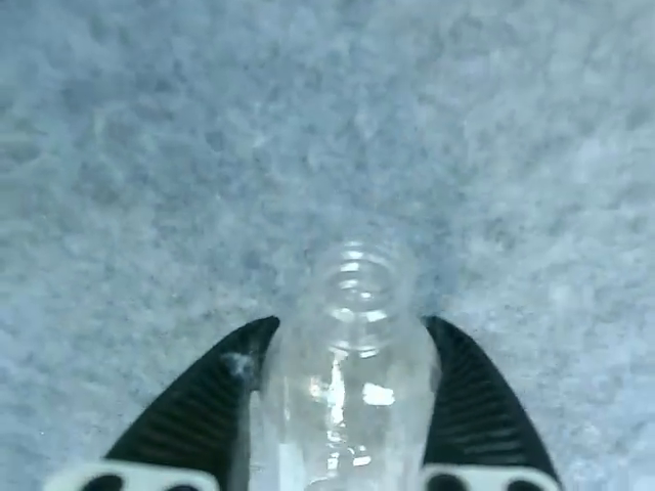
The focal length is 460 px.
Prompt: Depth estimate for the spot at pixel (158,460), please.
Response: 0.079 metres

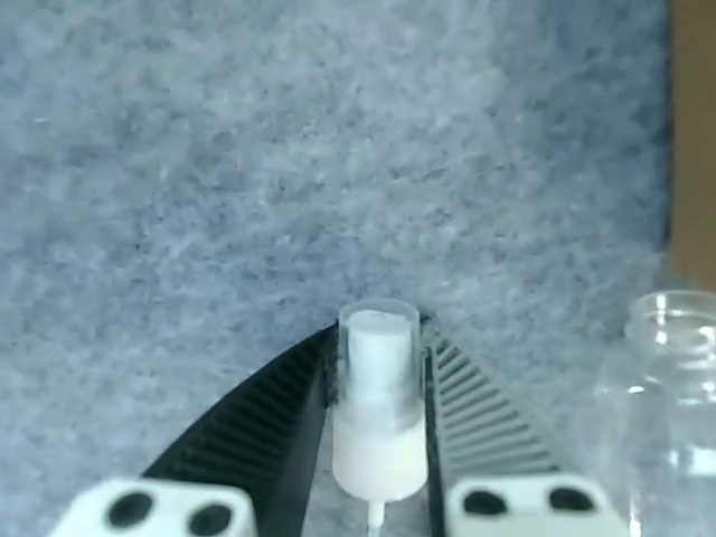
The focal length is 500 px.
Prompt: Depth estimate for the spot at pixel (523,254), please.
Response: 0.108 metres

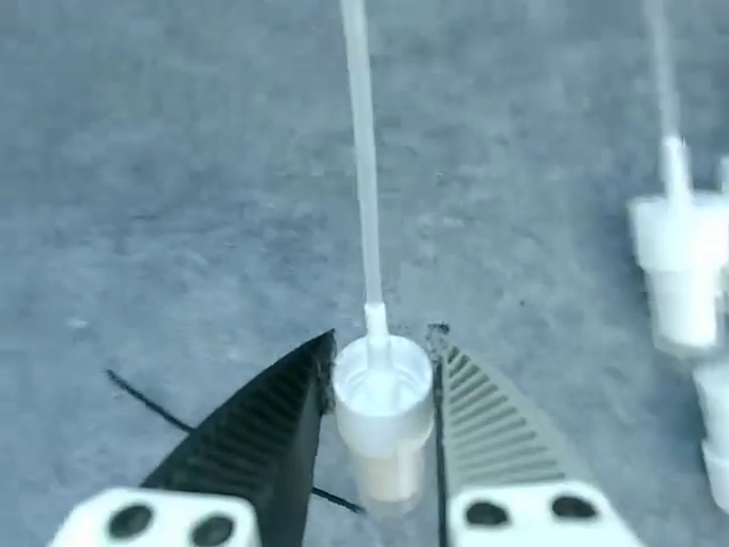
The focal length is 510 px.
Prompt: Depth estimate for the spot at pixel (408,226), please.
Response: 0.157 metres

